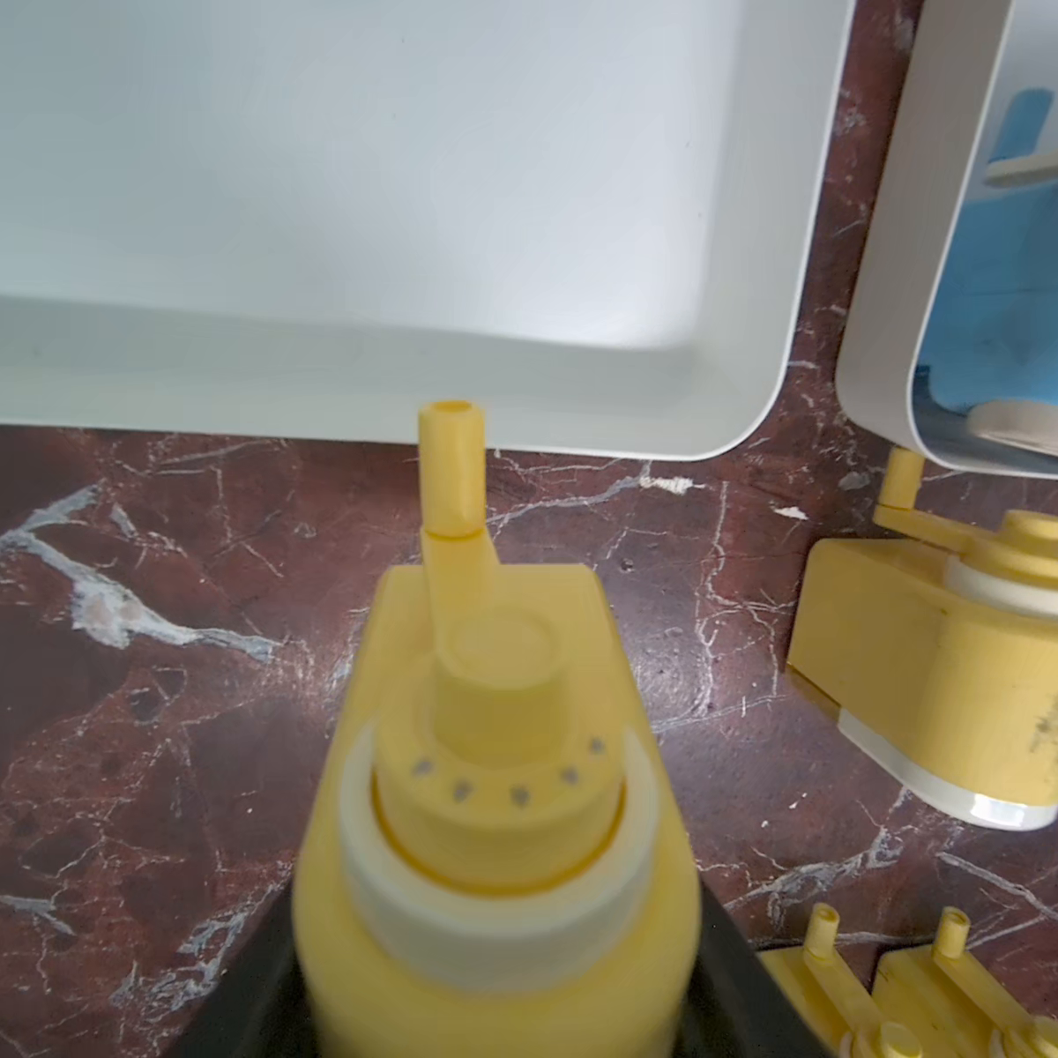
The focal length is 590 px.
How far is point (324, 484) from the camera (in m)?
0.199
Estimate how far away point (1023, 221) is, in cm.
16.4
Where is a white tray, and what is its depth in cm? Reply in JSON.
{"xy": [291, 218], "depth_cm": 17.5}
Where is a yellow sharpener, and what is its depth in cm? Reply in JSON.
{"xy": [955, 641], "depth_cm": 17.2}
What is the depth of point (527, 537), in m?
0.215
